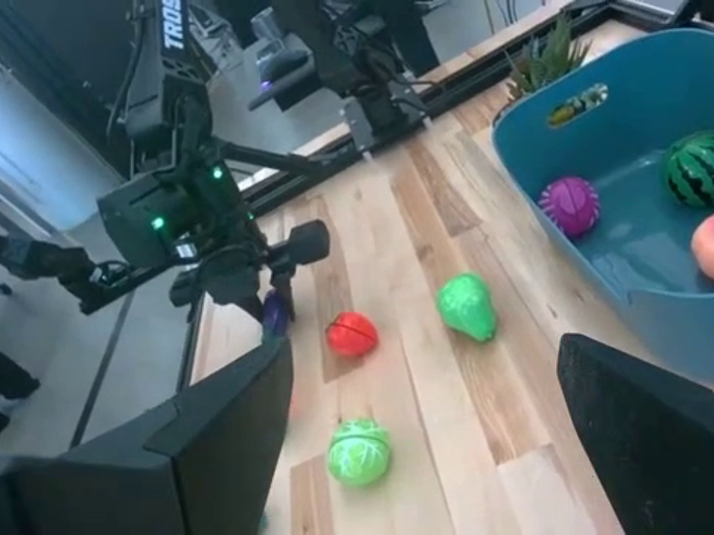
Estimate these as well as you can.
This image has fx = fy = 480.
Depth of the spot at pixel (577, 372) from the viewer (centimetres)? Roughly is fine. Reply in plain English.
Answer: Along the camera's viewing axis, the spot at pixel (577, 372) is 10 cm out.
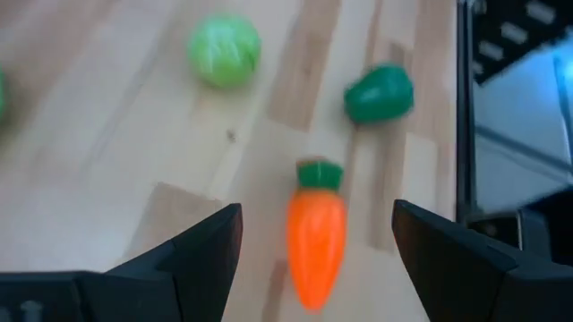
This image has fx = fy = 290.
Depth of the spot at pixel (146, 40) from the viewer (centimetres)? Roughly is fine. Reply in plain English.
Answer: Along the camera's viewing axis, the spot at pixel (146, 40) is 23 cm out.
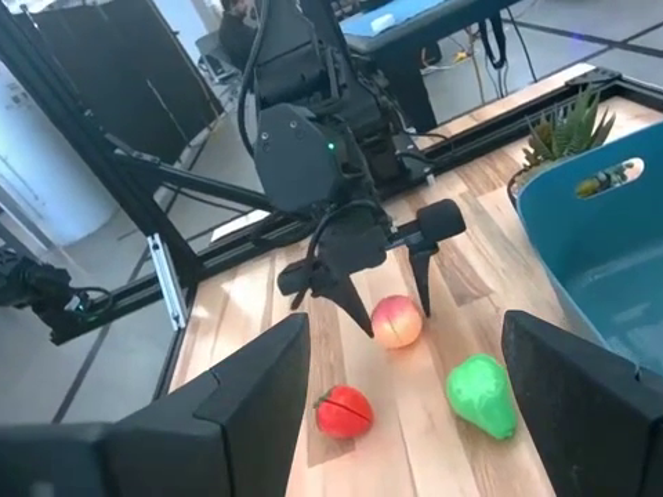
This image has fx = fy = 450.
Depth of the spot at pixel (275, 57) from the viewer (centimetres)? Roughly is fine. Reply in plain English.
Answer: Along the camera's viewing axis, the spot at pixel (275, 57) is 39 cm out.
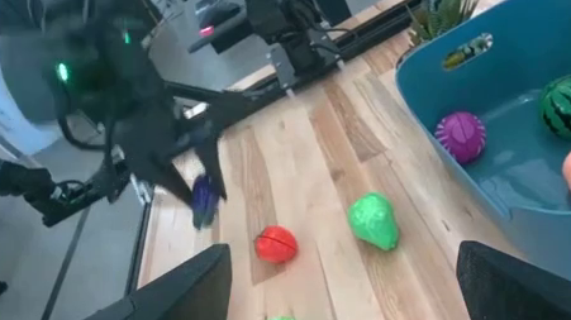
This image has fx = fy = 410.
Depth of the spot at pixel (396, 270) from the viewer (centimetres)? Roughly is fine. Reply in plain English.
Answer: Along the camera's viewing axis, the spot at pixel (396, 270) is 39 cm out.
